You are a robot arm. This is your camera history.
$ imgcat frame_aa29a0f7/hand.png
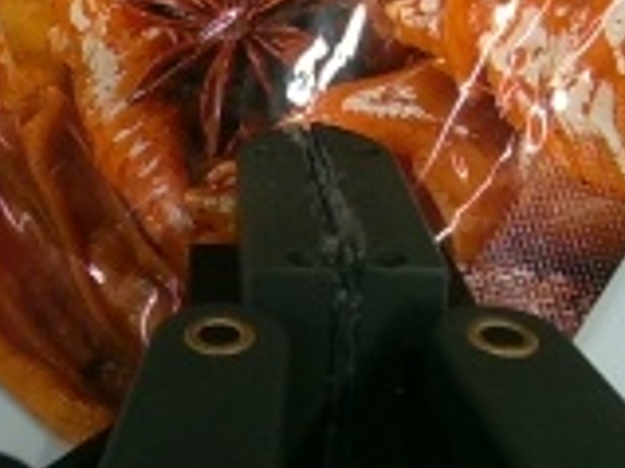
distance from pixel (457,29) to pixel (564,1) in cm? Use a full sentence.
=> The direct distance between pixel (457,29) and pixel (564,1) works out to 1.6 cm.
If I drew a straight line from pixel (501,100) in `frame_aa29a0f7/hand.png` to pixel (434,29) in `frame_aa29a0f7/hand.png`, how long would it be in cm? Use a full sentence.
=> The direct distance between pixel (501,100) in `frame_aa29a0f7/hand.png` and pixel (434,29) in `frame_aa29a0f7/hand.png` works out to 1.3 cm.
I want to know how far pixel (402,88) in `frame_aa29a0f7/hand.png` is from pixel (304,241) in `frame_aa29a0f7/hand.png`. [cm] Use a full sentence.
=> Measured point to point, pixel (402,88) in `frame_aa29a0f7/hand.png` and pixel (304,241) in `frame_aa29a0f7/hand.png` are 4.3 cm apart.
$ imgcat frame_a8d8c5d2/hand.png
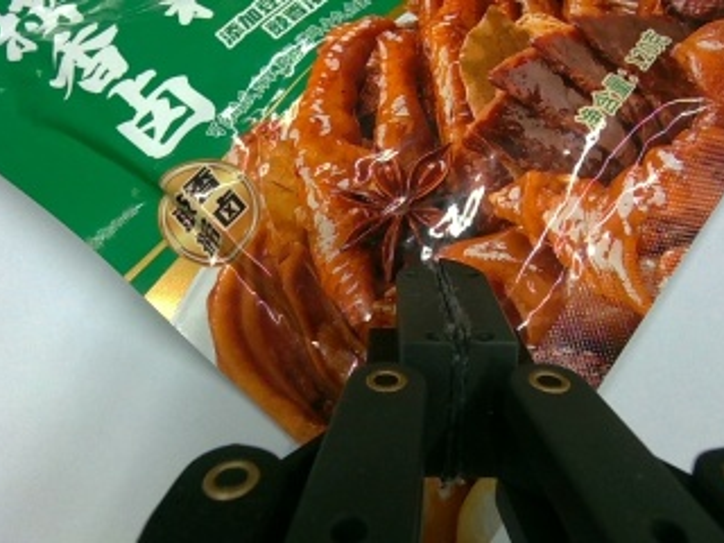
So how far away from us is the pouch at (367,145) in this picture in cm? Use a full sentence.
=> Relative to the camera, the pouch at (367,145) sits at a depth of 12.1 cm.
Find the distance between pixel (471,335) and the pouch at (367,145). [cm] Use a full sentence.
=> The real-world distance between pixel (471,335) and the pouch at (367,145) is approximately 6.3 cm.
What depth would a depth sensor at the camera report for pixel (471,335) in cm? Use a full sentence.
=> Pixel (471,335) appears at a camera distance of 7.5 cm.
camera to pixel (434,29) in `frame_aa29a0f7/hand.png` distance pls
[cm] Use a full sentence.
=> The camera is separated from pixel (434,29) in `frame_aa29a0f7/hand.png` by 11.7 cm.
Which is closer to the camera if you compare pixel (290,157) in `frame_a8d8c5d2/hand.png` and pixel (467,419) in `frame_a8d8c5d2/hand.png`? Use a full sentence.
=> When pixel (290,157) in `frame_a8d8c5d2/hand.png` and pixel (467,419) in `frame_a8d8c5d2/hand.png` are compared by distance to the camera, the closer is pixel (467,419) in `frame_a8d8c5d2/hand.png`.
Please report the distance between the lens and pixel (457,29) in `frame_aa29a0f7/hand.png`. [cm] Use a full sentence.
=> The distance between the lens and pixel (457,29) in `frame_aa29a0f7/hand.png` is 11.7 cm.
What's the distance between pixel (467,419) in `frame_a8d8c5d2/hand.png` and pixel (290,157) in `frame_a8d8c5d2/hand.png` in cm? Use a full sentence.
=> The real-world distance between pixel (467,419) in `frame_a8d8c5d2/hand.png` and pixel (290,157) in `frame_a8d8c5d2/hand.png` is approximately 7.6 cm.
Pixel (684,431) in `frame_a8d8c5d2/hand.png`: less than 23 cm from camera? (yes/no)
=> Yes
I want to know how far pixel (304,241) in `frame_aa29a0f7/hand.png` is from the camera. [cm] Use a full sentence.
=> Pixel (304,241) in `frame_aa29a0f7/hand.png` sits 8.0 cm from the camera.
